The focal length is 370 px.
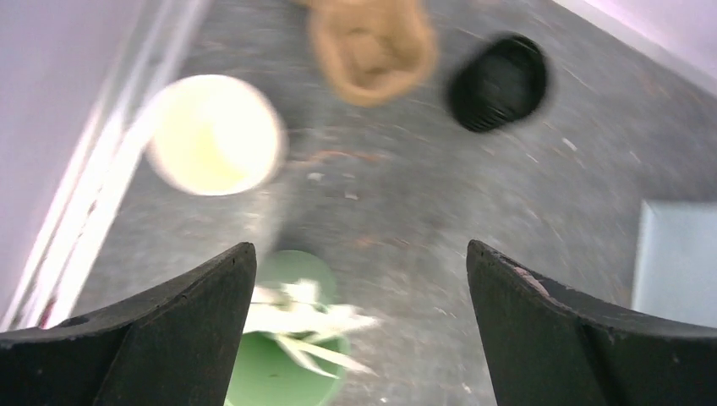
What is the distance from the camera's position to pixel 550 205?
18.41 inches

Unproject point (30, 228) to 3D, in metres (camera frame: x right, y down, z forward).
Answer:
(-0.370, 0.027, 0.401)

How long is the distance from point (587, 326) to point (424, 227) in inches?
14.88

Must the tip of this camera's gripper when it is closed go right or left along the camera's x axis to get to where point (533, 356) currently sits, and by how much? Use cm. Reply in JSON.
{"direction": "right", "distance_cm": 4.4}

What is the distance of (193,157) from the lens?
11.00 inches

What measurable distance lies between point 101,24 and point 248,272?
1.256 ft

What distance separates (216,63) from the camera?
15.76 inches

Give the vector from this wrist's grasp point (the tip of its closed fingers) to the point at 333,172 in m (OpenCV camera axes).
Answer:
(-0.034, -0.056, 0.277)

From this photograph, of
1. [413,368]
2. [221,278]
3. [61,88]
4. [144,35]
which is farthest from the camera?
[413,368]

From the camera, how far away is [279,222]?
0.421 meters

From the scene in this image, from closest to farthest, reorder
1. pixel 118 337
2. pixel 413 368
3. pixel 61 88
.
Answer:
pixel 118 337, pixel 61 88, pixel 413 368

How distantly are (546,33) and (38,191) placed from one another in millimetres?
614

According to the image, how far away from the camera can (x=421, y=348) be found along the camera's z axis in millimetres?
455

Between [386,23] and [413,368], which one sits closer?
[386,23]

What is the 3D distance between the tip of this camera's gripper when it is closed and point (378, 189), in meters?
0.288

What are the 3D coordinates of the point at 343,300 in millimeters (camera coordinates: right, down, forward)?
(-25, 115, 437)

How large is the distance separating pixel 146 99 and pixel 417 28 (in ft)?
0.981

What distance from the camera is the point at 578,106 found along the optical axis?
1.524ft

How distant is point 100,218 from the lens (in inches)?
15.84

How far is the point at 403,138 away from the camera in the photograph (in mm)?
435

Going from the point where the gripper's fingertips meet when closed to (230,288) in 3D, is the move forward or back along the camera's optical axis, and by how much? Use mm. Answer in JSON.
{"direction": "back", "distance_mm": 30}

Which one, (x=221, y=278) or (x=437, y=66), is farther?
(x=437, y=66)

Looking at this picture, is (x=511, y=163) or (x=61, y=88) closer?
(x=61, y=88)

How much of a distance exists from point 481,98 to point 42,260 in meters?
0.518

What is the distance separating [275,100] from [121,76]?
168mm

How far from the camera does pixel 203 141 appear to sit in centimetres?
28.4

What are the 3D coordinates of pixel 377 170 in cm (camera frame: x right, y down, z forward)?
(1.5, -4.0, 43.3)
